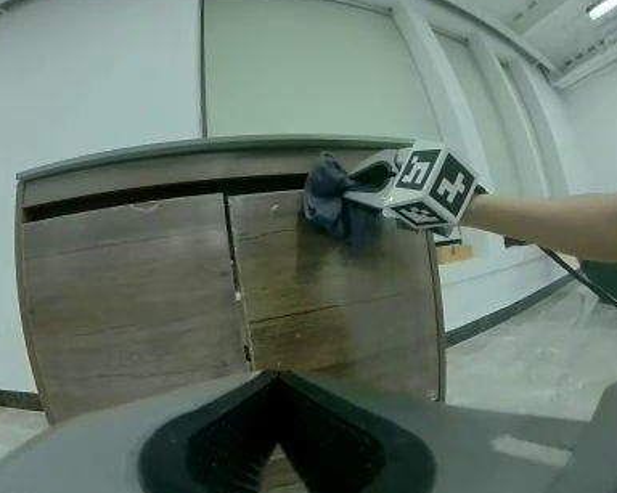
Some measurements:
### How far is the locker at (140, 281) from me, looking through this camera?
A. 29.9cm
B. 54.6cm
A. 29.9cm

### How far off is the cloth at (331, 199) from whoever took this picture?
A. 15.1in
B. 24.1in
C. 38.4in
A. 15.1in

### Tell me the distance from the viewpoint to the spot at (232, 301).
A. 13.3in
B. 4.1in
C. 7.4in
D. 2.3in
A. 13.3in

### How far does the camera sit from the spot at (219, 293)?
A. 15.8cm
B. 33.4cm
B. 33.4cm

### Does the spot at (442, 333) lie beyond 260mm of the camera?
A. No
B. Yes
B. Yes

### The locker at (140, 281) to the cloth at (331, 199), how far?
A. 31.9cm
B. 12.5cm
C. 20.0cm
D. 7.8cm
A. 31.9cm

